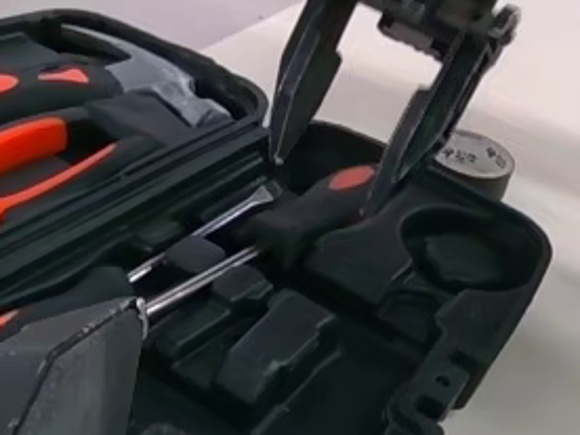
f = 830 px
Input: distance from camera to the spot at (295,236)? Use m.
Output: 0.311 m
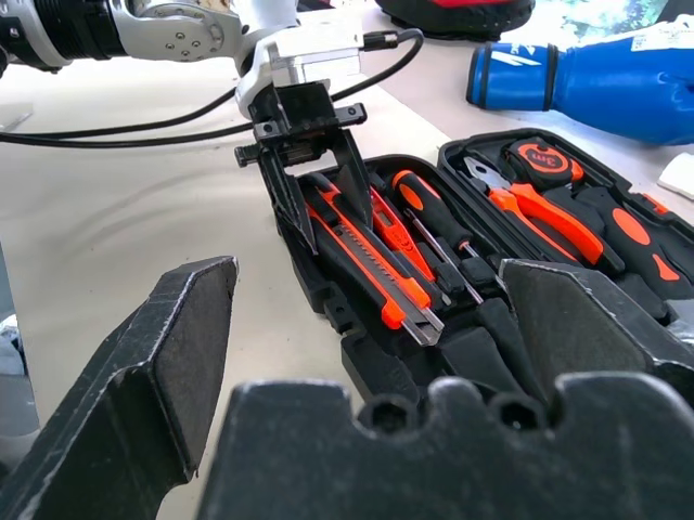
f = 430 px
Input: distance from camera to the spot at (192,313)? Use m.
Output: 0.073 m
